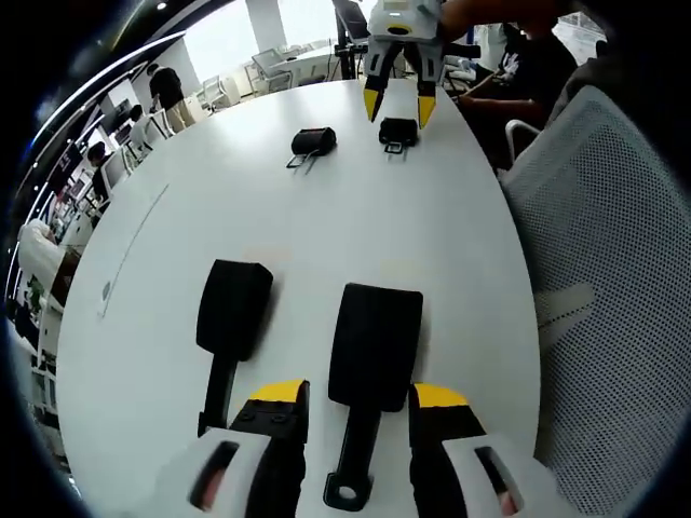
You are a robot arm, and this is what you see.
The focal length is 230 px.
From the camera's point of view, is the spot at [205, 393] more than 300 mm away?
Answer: No.
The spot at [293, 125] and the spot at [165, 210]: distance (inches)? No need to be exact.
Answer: Just about 10 in.
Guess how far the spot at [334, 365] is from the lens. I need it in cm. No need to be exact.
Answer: Around 12 cm.
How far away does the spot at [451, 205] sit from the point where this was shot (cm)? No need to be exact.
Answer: The camera is 20 cm from the spot at [451, 205].
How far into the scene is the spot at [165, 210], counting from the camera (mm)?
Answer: 254 mm or so.
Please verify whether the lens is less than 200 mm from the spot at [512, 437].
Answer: Yes.
